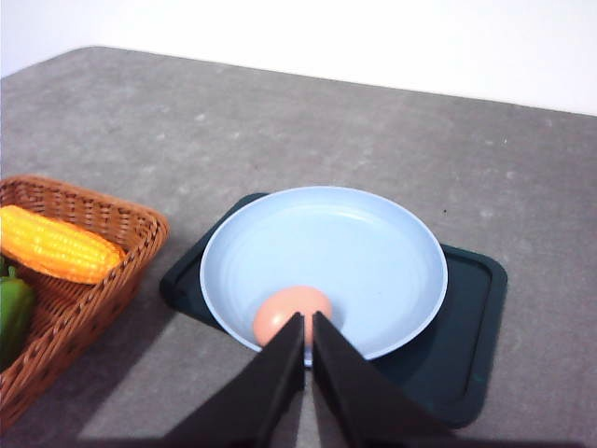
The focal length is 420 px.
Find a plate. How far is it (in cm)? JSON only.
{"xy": [349, 243], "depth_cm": 39.1}
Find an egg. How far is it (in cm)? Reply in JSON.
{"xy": [308, 301], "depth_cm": 29.5}
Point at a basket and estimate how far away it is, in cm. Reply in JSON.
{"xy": [73, 313], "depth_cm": 27.1}
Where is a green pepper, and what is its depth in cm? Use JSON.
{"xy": [17, 296], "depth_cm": 30.6}
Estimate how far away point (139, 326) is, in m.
0.34
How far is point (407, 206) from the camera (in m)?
0.45
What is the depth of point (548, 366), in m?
0.30
